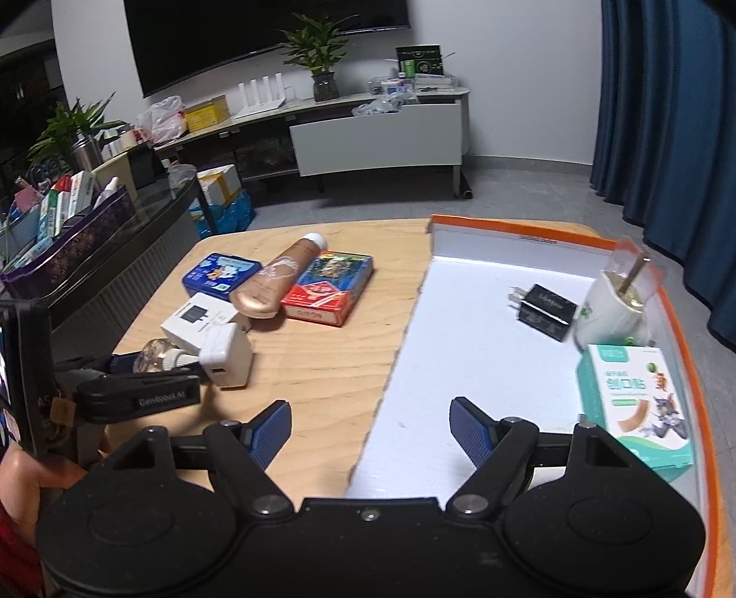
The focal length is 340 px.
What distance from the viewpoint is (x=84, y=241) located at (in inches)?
14.43

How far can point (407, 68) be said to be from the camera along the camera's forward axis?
1.172 meters

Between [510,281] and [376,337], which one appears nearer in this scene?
[376,337]

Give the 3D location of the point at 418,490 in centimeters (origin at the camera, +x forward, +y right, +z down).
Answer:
(18.8, 2.8, 9.9)

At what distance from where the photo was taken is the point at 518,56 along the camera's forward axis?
109.8 centimetres

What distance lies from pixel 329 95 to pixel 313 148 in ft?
0.979

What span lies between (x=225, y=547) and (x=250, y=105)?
178.3cm

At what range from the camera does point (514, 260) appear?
325 mm

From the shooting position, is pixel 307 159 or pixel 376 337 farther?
pixel 307 159

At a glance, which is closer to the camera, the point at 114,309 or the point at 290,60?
the point at 114,309

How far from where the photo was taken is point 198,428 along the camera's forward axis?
0.238 m

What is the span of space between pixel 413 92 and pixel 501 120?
580mm

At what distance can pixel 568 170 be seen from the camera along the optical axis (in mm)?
1468

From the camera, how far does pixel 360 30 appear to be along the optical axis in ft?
3.494

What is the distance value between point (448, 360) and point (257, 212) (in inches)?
56.44

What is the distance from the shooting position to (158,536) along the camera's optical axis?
0.134ft

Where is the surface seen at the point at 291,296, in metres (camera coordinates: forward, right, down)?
(0.311, -0.073, -0.026)
